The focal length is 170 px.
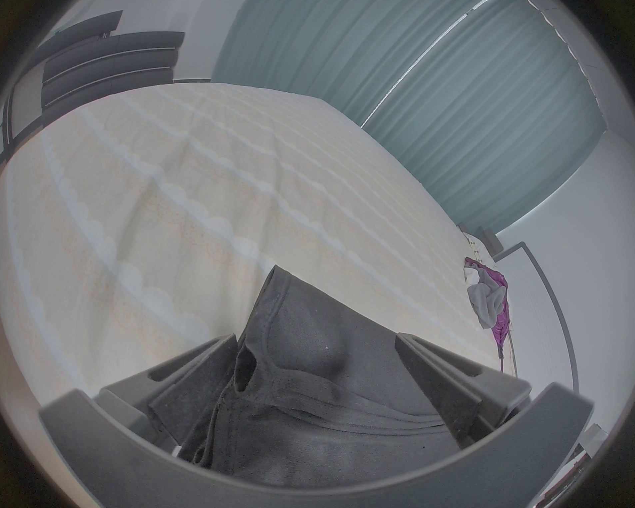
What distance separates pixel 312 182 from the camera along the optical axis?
25.1cm

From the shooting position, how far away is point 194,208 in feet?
0.425

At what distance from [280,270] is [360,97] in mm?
1558

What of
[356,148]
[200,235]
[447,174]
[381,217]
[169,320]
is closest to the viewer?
[169,320]

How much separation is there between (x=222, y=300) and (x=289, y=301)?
0.158 ft

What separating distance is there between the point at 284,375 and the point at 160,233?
0.135 meters

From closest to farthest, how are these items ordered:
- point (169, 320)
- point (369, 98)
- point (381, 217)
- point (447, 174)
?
point (169, 320) < point (381, 217) < point (369, 98) < point (447, 174)

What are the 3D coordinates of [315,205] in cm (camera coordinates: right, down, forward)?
(-0.3, -6.4, 22.4)

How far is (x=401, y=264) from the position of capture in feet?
0.896

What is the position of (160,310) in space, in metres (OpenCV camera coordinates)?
(-0.101, 0.036, 0.084)

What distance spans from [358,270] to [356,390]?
129mm

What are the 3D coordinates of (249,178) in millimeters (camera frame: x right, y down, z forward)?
(-79, -88, 184)

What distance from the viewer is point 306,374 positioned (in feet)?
0.324

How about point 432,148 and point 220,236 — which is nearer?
point 220,236

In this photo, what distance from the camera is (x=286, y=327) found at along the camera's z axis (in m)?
0.112

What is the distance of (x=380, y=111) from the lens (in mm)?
1058

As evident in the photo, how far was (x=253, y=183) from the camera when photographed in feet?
0.599

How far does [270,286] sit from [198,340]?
0.062 metres

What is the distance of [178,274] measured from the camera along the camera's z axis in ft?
0.332

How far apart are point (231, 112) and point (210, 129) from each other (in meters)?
0.100

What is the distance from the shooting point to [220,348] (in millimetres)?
73

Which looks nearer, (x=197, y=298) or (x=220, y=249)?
(x=197, y=298)

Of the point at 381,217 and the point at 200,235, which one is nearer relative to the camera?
the point at 200,235
